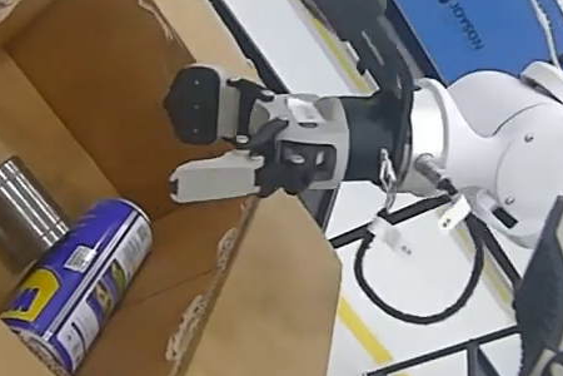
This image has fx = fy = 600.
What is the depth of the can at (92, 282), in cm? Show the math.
Real size ≈ 6.3 cm
Edge pixels: (46, 253), (119, 299)
Apparent size = √((119 − 46)² + (299 − 253)²) = 86 px
Distance = focal length × real size / apparent size = 600 × 6.3 / 86 = 44.0 cm
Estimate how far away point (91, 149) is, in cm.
57.7
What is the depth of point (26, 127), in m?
0.53
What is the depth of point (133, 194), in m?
0.59
